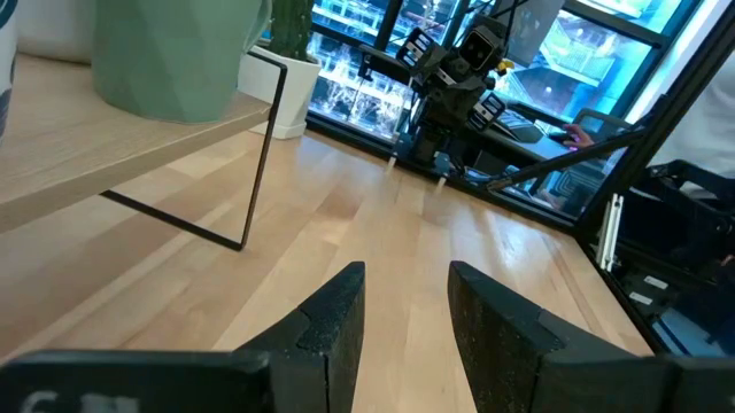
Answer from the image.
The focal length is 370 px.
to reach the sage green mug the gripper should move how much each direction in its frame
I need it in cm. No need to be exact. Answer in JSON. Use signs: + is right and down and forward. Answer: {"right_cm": -11, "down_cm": -7, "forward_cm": 11}
